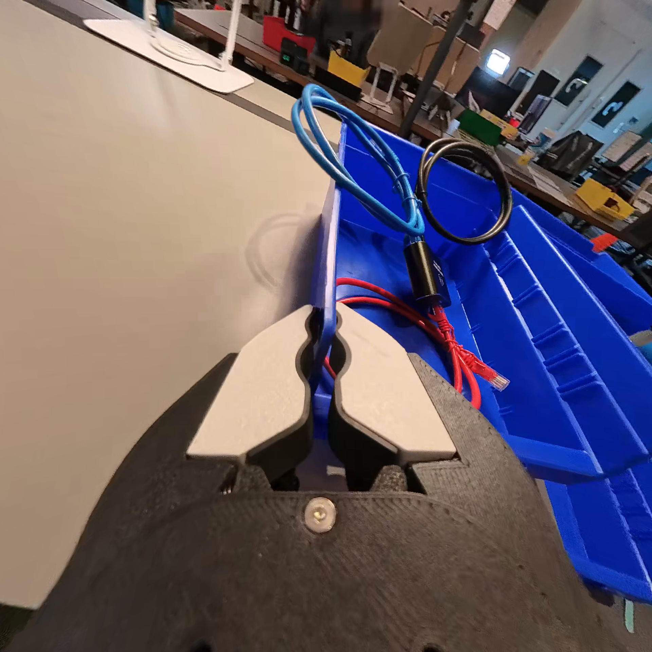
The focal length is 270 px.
* **the spot at pixel (158, 176) distance from viewpoint:** 27.5 centimeters
* **the spot at pixel (301, 648) z-depth:** 3.7 centimeters
* **range the spot at pixel (158, 176) to the spot at pixel (313, 545):** 34.0 centimeters
* **the spot at pixel (524, 156) z distance from camera:** 169.8 centimeters
* **lens-to-spot at pixel (244, 60) distance:** 151.3 centimeters
